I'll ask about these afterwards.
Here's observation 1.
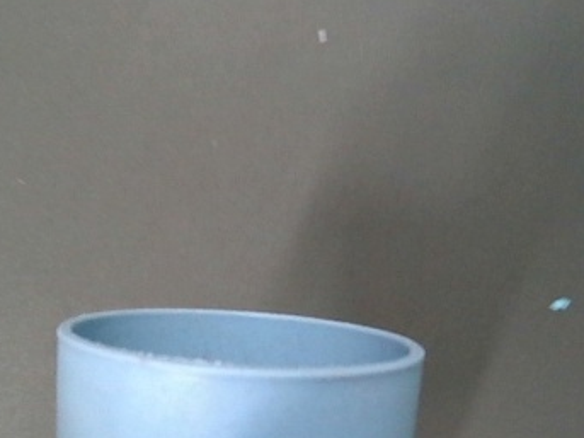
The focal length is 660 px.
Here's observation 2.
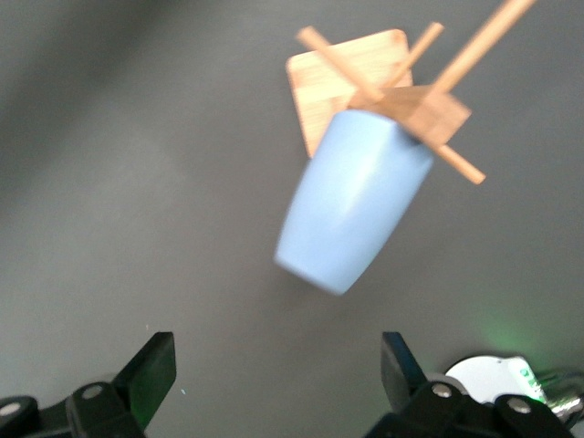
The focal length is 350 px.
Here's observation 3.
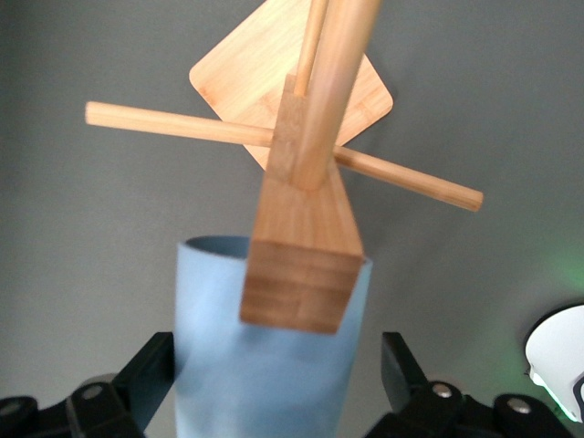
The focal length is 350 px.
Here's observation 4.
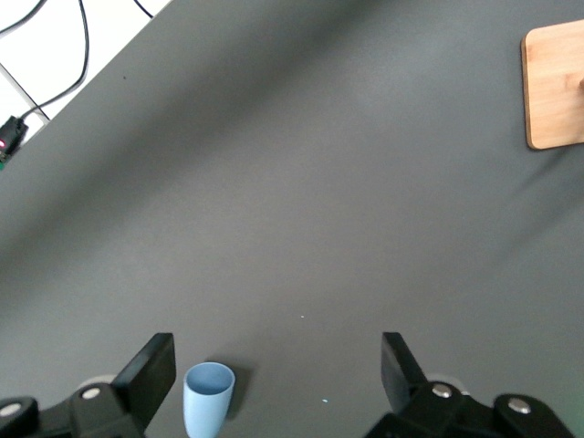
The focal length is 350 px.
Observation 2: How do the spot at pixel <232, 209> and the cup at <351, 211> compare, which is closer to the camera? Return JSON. {"estimate": "cup at <351, 211>"}
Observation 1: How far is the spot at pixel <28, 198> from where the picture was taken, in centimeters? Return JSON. {"estimate_cm": 27.8}
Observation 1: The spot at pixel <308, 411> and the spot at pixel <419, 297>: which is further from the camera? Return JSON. {"estimate": "spot at pixel <419, 297>"}
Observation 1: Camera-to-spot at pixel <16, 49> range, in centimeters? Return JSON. {"estimate_cm": 28.1}
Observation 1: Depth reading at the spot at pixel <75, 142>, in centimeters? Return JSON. {"estimate_cm": 28.0}
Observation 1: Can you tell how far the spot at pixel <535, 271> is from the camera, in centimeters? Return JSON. {"estimate_cm": 28.8}
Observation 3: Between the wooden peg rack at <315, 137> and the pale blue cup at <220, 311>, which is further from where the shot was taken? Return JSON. {"estimate": "pale blue cup"}
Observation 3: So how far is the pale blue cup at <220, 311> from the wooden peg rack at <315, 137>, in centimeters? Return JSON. {"estimate_cm": 6.4}
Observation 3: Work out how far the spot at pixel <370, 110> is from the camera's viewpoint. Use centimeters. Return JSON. {"estimate_cm": 37.5}
